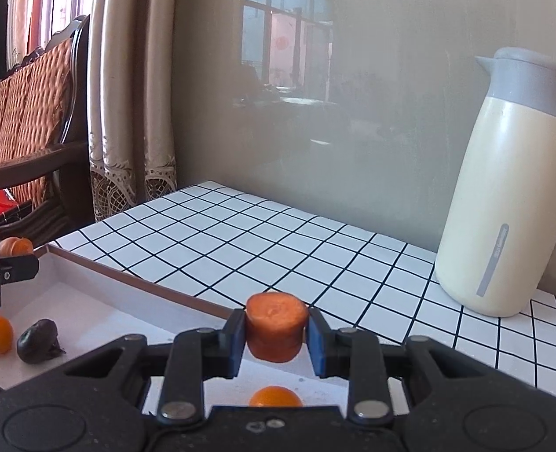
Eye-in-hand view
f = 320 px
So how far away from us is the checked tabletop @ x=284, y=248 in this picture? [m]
0.405 m.

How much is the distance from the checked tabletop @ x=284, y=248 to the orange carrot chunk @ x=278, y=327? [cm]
27.7 cm.

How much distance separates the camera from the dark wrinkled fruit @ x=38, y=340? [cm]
19.3 cm.

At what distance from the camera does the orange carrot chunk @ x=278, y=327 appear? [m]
0.128 m.

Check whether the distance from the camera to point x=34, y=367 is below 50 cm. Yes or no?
Yes.

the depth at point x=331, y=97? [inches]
18.0 in.

